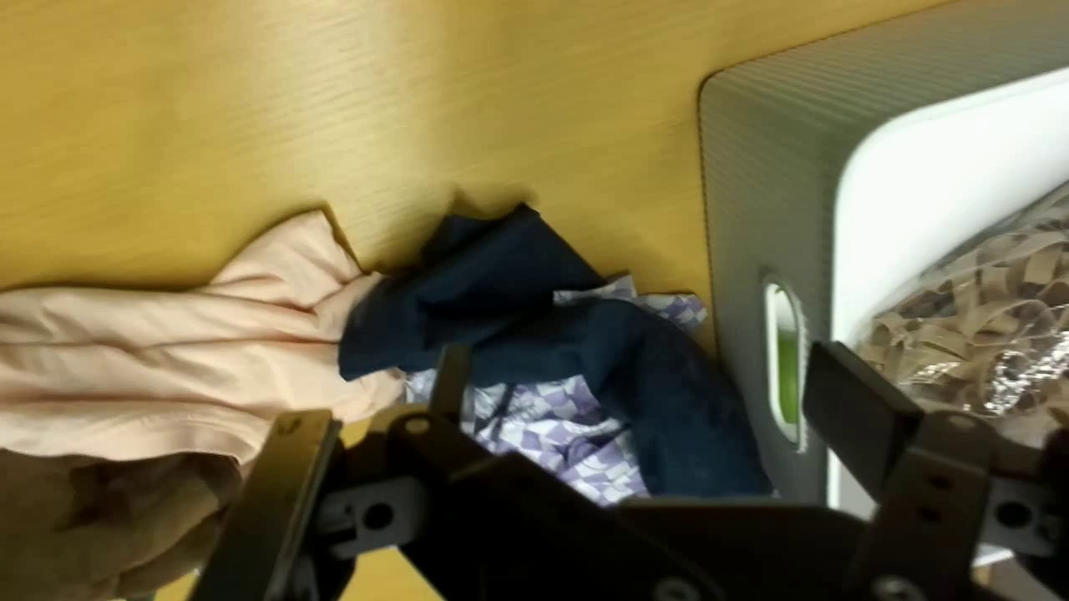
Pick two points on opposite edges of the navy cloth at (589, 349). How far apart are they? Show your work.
Actual span ≈ 22.8 cm
Edge pixels: (398, 278), (742, 407)
Span in the image = √((742 − 398)² + (407 − 278)²) = 367 px
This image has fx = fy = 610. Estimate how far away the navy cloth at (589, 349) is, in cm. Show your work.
Depth = focal length × actual span / span in the image = 610 × 22.8 / 367 = 37.9 cm
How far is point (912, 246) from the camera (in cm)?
42.9
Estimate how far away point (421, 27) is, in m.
0.324
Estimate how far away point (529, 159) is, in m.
0.367
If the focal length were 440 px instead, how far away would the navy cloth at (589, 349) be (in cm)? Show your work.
Depth = focal length × actual span / span in the image = 440 × 22.8 / 367 = 27.3 cm
